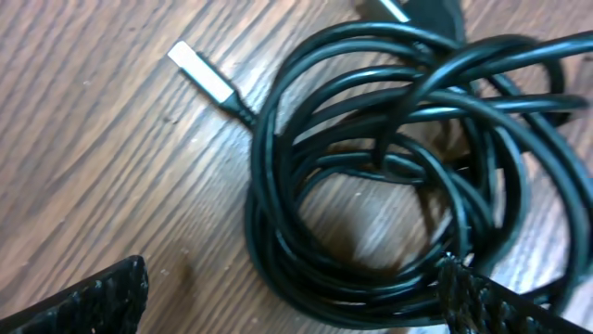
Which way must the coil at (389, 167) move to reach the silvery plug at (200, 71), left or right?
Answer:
Left.
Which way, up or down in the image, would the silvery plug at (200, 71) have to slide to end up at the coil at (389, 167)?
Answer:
Down.
